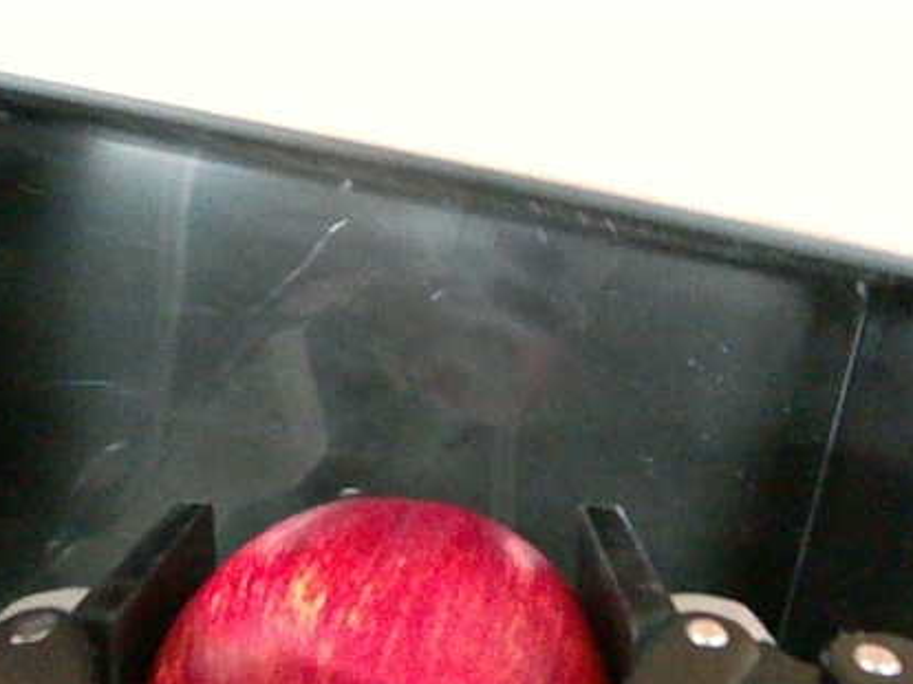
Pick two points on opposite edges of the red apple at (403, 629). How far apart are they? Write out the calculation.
Actual size ≈ 5.6 cm
Endpoints: (173, 629), (587, 629)
Size in pixels = 587 - 173 = 414 px
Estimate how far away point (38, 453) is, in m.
0.30
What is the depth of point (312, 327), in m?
0.29
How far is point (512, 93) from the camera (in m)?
0.27
